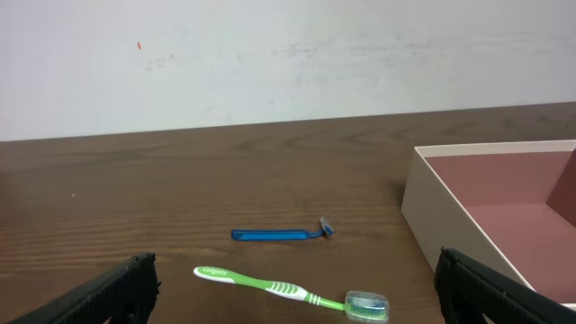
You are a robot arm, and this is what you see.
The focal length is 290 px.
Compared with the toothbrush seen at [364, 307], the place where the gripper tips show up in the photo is higher.
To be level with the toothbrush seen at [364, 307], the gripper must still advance 10cm.
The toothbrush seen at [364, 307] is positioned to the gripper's right.
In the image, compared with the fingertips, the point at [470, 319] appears lower.
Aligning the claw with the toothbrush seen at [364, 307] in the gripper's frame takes 6cm to the right and 15cm down.
